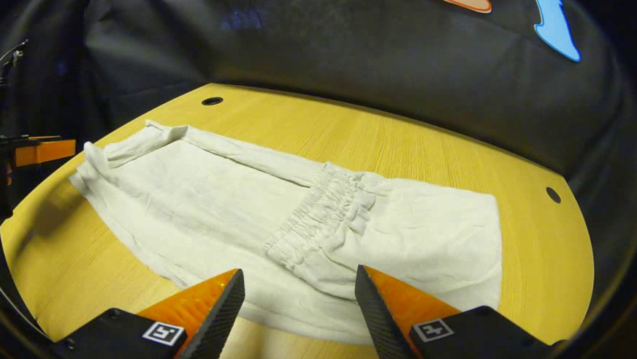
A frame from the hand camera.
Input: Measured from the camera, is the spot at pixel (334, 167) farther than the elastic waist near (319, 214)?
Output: yes
